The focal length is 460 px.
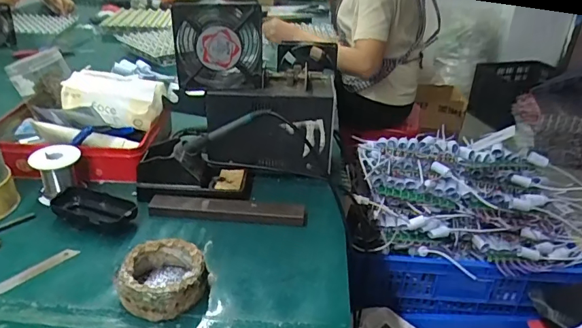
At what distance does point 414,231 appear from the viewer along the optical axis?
3.617 feet

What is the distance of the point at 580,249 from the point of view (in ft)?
3.587

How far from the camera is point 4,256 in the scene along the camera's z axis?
1.758 feet

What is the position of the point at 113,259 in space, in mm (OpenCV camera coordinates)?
(-209, 113, 544)

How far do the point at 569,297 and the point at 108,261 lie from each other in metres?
0.982

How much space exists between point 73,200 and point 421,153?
0.849 metres

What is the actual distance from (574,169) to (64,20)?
7.817 ft

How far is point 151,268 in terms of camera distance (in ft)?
1.680

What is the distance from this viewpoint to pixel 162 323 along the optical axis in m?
0.463

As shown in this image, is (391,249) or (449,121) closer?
(391,249)

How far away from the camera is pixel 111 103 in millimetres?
694

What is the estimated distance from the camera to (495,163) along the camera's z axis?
1.162 m

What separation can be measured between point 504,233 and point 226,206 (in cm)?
78.6

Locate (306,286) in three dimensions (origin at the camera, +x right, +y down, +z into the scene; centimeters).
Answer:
(1.7, 13.6, 51.4)

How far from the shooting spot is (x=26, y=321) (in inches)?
18.00

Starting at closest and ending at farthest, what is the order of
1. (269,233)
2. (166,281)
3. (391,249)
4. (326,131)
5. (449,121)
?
(166,281)
(269,233)
(326,131)
(391,249)
(449,121)

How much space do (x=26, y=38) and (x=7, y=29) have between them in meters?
0.171

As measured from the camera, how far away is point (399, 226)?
1105 millimetres

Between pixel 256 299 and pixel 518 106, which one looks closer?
pixel 256 299

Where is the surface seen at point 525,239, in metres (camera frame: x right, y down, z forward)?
(0.561, 0.179, 1.100)

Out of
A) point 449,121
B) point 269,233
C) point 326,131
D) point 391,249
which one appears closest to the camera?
point 269,233

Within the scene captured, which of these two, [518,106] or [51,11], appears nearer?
[51,11]

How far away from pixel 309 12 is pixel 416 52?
16.57 inches
